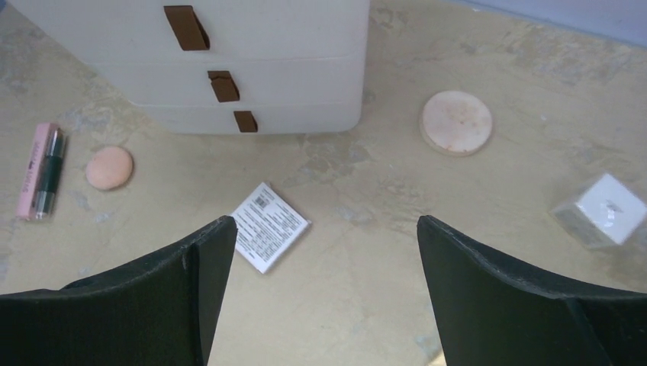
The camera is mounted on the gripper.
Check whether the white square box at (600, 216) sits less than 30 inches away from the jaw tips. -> Yes
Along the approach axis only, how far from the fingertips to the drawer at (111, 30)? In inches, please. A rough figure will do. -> 7
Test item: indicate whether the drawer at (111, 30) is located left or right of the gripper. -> left
